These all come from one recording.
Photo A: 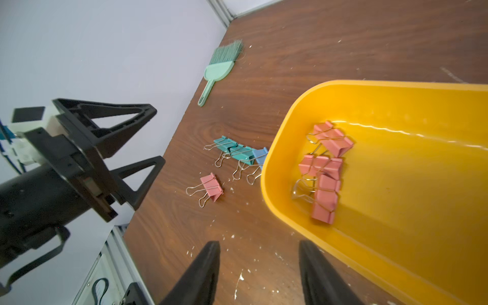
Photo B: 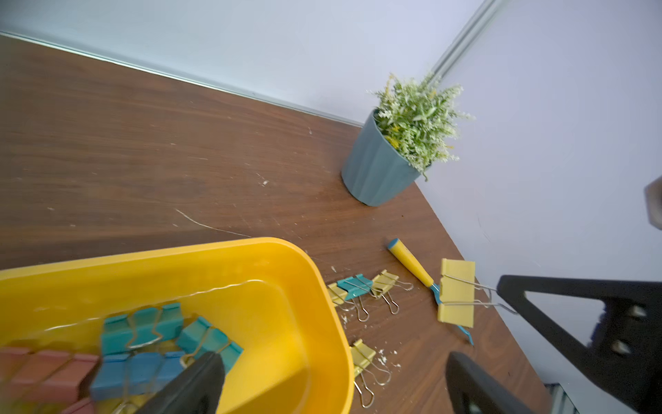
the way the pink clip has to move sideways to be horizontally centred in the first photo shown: left.
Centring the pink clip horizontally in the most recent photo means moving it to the right.
